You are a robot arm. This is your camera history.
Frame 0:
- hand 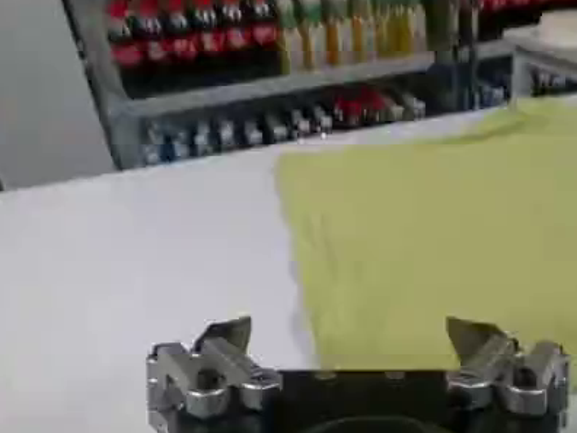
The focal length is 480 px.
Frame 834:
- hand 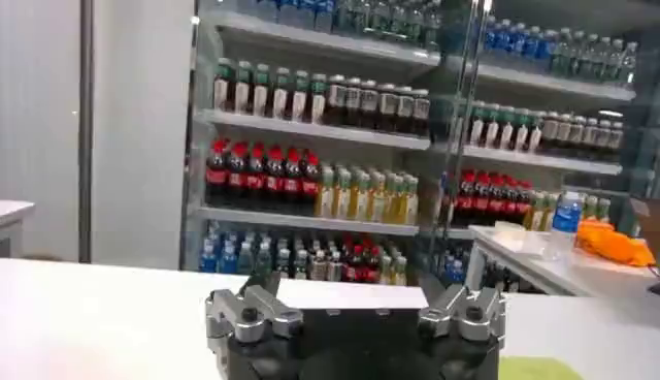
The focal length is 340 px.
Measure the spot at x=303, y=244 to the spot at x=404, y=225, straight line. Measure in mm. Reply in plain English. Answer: About 450 millimeters apart.
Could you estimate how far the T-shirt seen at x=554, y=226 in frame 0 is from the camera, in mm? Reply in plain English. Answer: It's about 393 millimeters away.
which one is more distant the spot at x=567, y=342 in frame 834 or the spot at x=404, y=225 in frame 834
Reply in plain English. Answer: the spot at x=404, y=225 in frame 834
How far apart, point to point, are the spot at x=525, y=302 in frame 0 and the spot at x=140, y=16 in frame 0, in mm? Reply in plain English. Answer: The distance is about 1221 millimeters.
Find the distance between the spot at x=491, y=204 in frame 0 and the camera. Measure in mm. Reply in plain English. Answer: It's about 444 millimeters away.
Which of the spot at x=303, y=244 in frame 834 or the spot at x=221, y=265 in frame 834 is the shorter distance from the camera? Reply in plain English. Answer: It looks like the spot at x=221, y=265 in frame 834 is nearer.
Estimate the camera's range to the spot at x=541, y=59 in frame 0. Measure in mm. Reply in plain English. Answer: 1118 millimeters, roughly.
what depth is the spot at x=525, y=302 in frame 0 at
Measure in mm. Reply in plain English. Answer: Depth: 322 millimeters.
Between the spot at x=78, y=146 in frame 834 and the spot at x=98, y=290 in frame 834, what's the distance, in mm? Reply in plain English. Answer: About 1564 millimeters.
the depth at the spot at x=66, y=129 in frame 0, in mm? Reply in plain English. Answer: 1886 millimeters from the camera.
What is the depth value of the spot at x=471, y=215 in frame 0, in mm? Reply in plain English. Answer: 435 millimeters.
